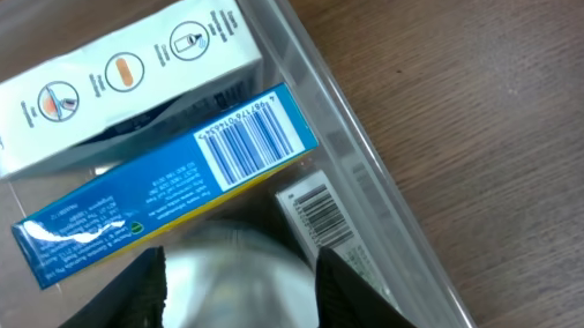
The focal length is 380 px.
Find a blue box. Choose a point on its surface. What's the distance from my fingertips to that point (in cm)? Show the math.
Where the fingertips would meet: pixel (239, 266), depth ~ 9.5 cm
Blue box: pixel (156, 191), depth ~ 13.1 cm
Forward = object depth - fingertip depth = 13.1 - 9.5 = 3.6 cm
Right of the fingertips ~ -2.9 cm
Down from the fingertips ~ -1.4 cm
Total distance = sqrt(forward**2 + right**2 + down**2) = sqrt(3.6**2 + (-2.9)**2 + (-1.4)**2) = 4.8 cm
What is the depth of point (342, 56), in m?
0.218
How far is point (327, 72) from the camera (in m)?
0.217
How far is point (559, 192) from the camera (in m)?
0.207
